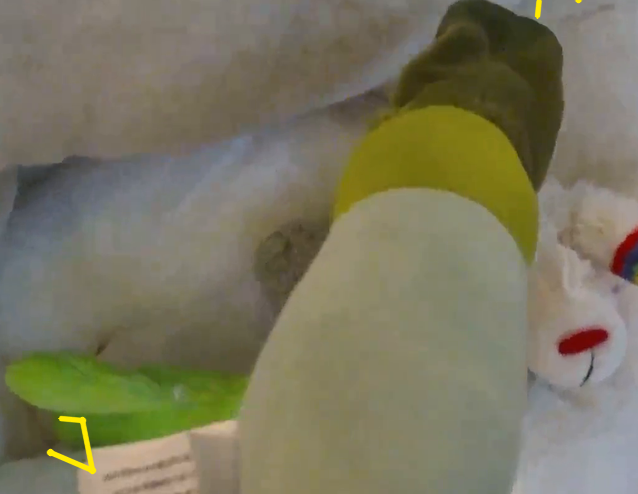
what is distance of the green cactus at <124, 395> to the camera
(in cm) 24
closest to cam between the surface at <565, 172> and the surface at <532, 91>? surface at <532, 91>
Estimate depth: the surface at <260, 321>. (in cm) 32
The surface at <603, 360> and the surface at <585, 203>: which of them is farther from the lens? surface at <585, 203>
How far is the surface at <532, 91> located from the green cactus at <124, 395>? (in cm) 18
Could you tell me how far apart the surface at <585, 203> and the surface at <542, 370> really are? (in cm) 7
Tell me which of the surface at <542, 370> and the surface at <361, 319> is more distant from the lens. surface at <542, 370>
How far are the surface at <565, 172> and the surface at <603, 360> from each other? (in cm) 14
